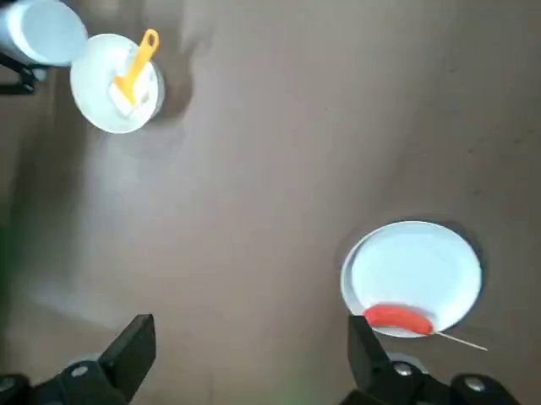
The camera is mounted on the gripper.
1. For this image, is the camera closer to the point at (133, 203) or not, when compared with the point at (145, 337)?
no
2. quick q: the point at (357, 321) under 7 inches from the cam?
yes
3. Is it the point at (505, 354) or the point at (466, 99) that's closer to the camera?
the point at (466, 99)
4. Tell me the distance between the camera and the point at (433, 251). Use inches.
approx. 17.7 inches
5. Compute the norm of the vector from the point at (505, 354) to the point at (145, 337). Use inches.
approx. 22.0 inches
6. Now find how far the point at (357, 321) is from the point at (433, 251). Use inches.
approx. 14.6 inches
